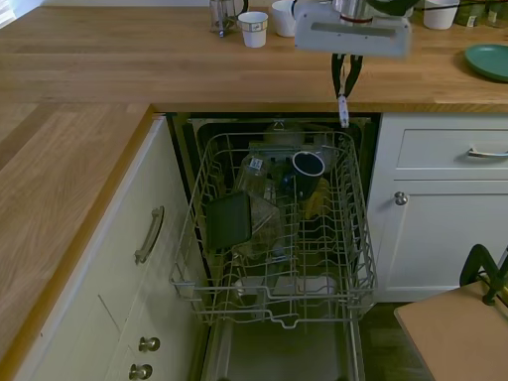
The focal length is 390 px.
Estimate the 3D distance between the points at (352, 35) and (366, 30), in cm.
2.4
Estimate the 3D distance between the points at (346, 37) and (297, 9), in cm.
9.6
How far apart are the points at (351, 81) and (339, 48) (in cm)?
7.7
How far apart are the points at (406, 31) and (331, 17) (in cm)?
12.7
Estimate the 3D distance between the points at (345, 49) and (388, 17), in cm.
8.9
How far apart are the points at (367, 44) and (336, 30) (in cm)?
6.0
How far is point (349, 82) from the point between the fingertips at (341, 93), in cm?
3.5
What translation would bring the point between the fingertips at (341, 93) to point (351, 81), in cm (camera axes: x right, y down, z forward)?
1.5, -1.9, -3.0
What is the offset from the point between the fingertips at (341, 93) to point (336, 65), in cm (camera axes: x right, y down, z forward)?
-1.5, -4.4, -5.0
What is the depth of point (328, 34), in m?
0.669
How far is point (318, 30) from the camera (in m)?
0.665
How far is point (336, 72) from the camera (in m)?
0.724
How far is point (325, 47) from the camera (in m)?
0.685
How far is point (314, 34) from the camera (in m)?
0.670
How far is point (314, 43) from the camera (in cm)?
68.1
